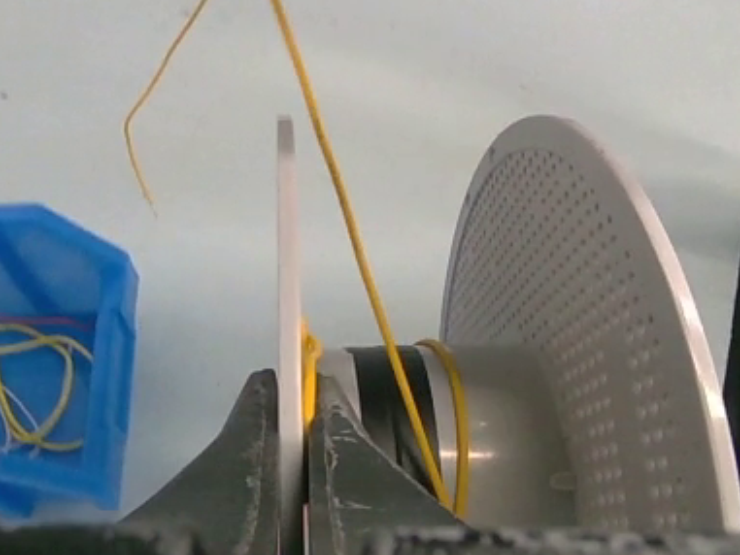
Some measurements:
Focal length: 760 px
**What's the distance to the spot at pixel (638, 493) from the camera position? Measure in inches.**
approx. 5.7 inches

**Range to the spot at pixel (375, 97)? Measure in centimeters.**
approx. 59.9 centimeters

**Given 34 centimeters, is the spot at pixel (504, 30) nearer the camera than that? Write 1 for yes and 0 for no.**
0

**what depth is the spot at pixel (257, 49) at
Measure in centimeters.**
approx. 62.3 centimeters

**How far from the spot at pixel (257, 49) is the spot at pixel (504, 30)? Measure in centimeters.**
approx. 20.4 centimeters

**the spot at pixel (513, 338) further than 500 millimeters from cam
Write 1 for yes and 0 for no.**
0

